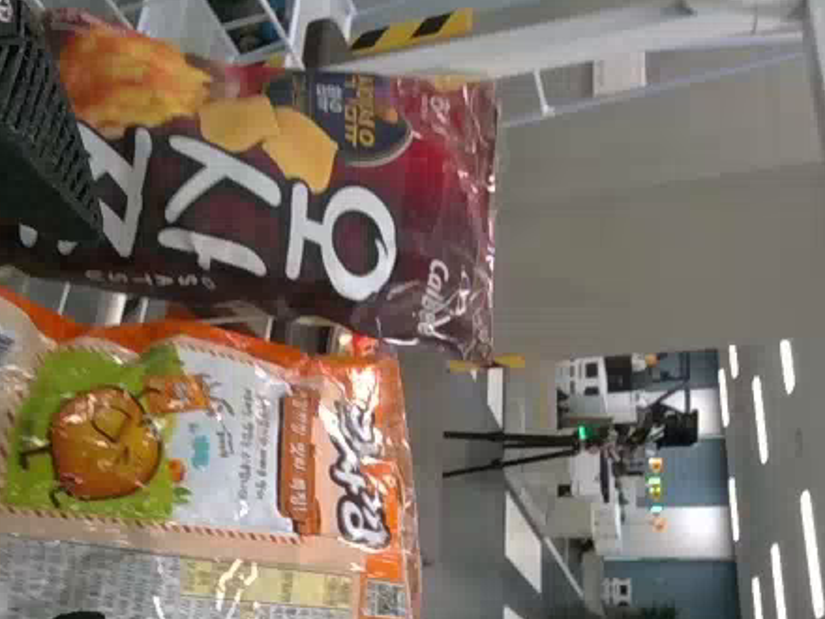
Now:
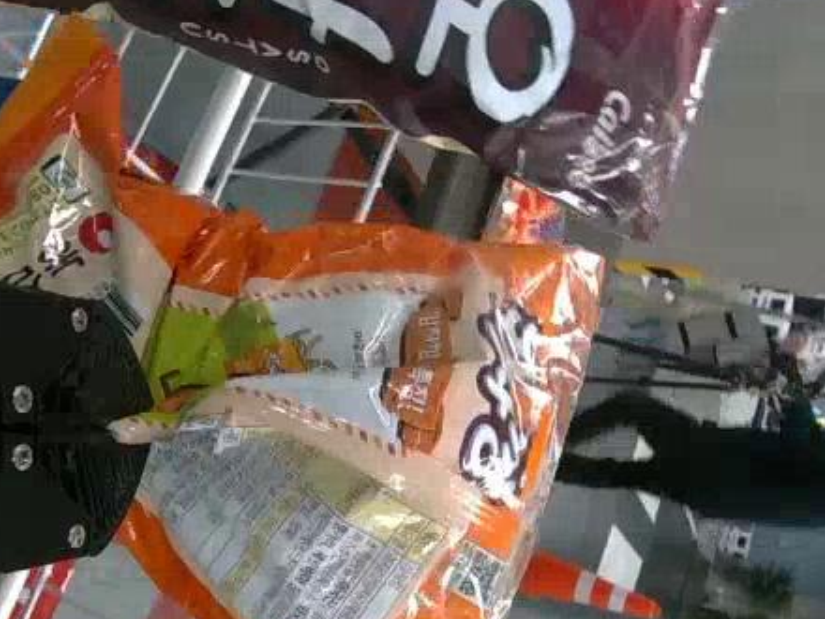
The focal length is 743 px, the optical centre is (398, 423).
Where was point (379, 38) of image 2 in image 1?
[253, 258]
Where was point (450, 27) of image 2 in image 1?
[305, 240]
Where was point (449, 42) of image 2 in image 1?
[306, 251]
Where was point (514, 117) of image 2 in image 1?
[367, 294]
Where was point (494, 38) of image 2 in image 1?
[338, 242]
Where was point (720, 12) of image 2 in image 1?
[492, 190]
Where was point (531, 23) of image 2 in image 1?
[363, 226]
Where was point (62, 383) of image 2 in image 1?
moved
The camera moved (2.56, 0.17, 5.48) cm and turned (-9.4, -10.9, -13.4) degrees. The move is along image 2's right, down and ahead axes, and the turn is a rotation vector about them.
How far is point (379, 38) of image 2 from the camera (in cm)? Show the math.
In image 1: (253, 258)
Lens distortion: small
Corrected for the turn = (253, 258) rotated by (9.4, 10.9, 13.4) degrees = (450, 114)
Shift in y = 114 - 38 = 76 px
Pixels from centre = 114 - 423 = -309 px
Depth = (focal length * move down - pixels from centre * move ahead) / shift = (743 * 0.17 - (-309) * 5.48) / 76 = (126.31 - (-1693.32)) / 76 = 1819.63 / 76 = 23.9 cm
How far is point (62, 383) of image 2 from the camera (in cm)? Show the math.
In image 1: it moved, so can't triangulate
Depth ~ 15.0 cm
